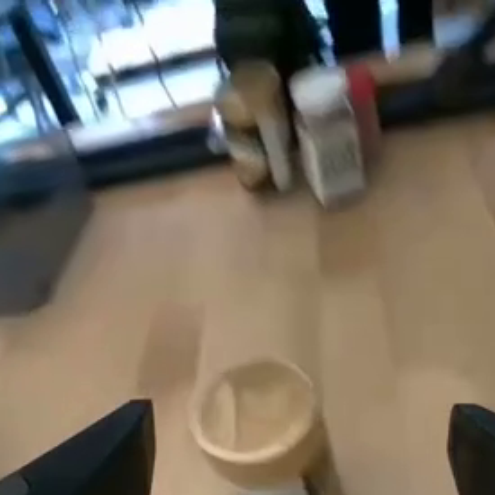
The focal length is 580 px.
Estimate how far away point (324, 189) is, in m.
0.509
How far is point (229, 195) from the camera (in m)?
0.581
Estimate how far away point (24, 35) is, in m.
1.978
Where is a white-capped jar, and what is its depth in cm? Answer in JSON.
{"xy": [321, 89], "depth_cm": 46.2}
